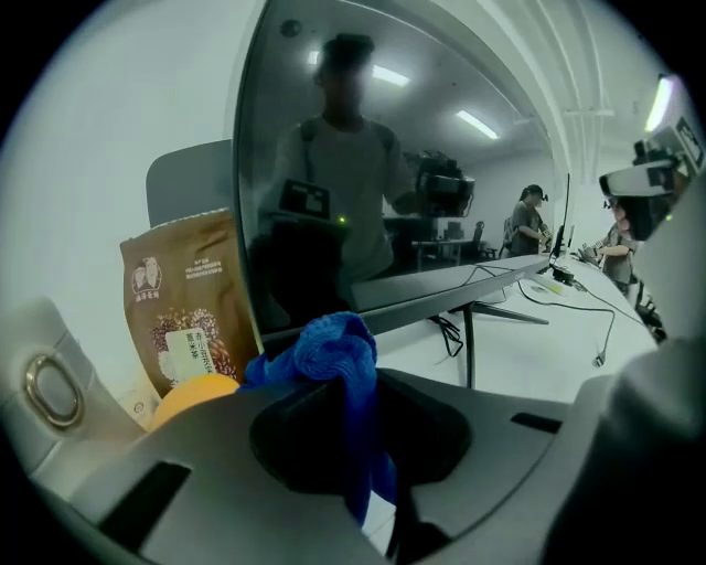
In camera coordinates, the spot at (324, 374) has a depth of 7.8 centimeters.
